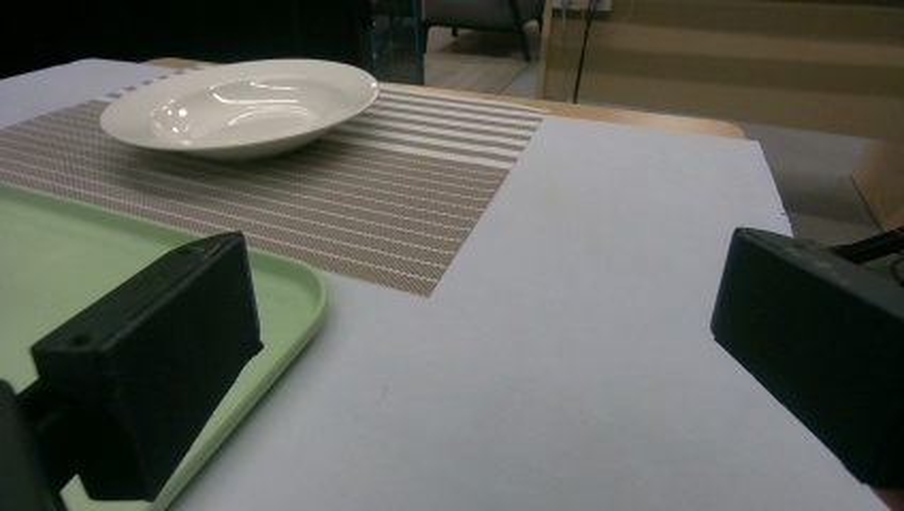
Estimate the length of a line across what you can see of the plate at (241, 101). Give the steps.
Actual size ≈ 20.1 cm
Opposite edges: (101, 126), (376, 95)
Apparent size = √((376 - 101)² + (126 - 95)²) = 277 px
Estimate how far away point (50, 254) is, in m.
0.261
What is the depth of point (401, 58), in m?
1.984
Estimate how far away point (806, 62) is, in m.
1.263
